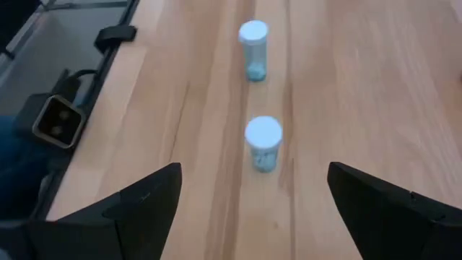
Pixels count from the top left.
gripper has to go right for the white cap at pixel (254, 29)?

Yes.

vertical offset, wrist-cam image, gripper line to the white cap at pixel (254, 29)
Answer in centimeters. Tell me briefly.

I'd say 7cm up.

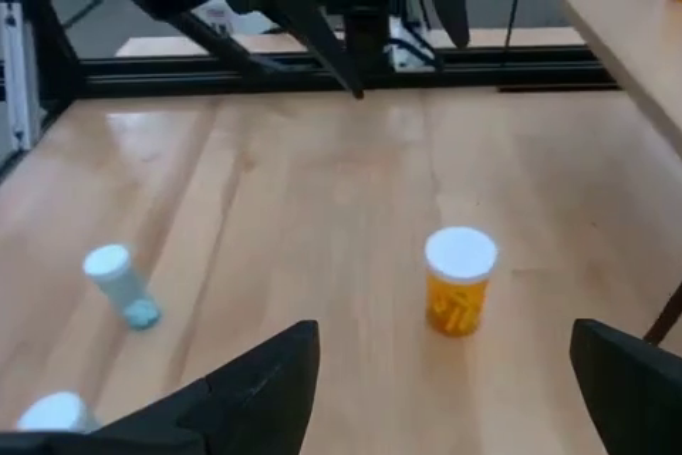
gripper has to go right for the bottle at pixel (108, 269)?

No.

